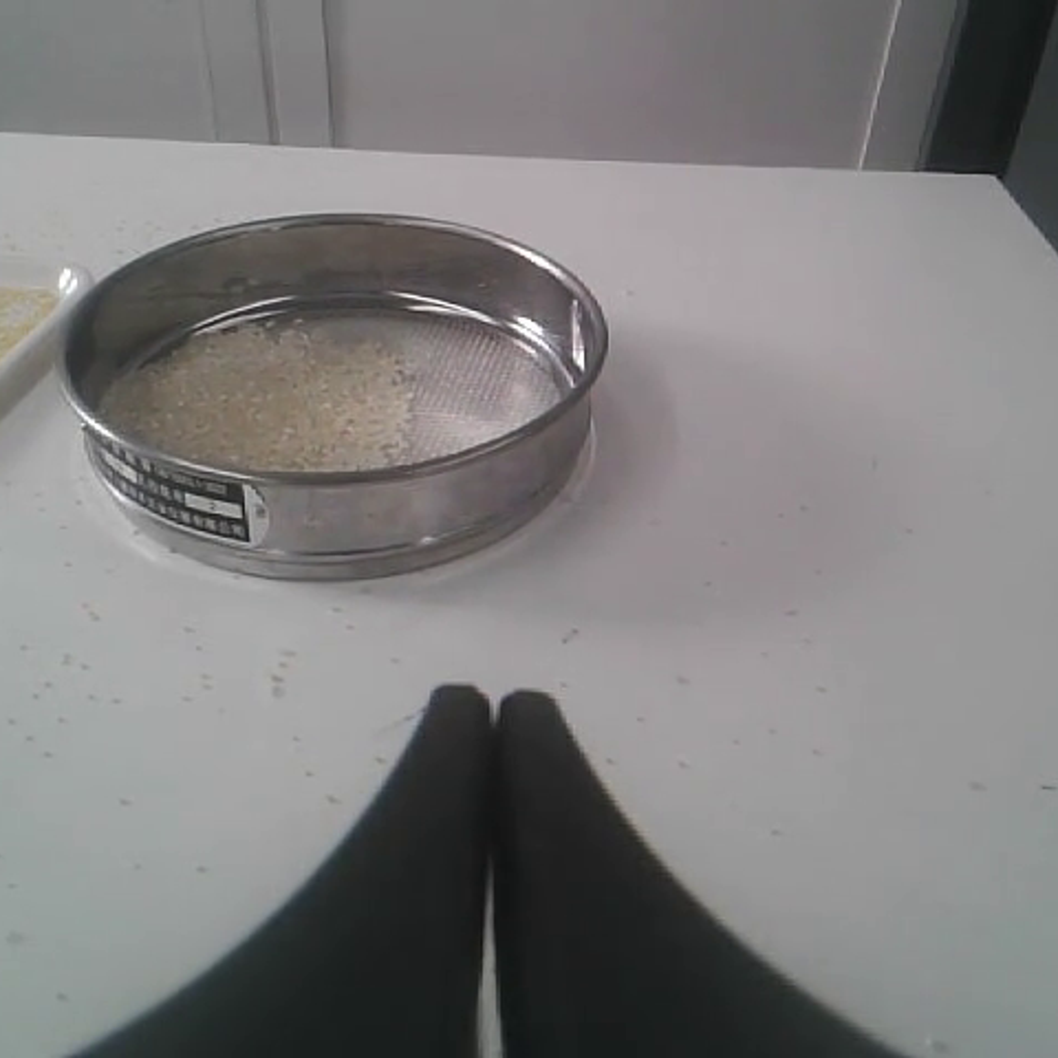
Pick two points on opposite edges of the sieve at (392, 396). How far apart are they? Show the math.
Actual span ≈ 17.9 cm
Opposite edges: (67, 396), (589, 396)
Apparent span = 589 − 67 = 522 px
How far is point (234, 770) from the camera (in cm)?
30.2
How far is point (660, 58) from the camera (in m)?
0.798
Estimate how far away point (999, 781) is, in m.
0.302
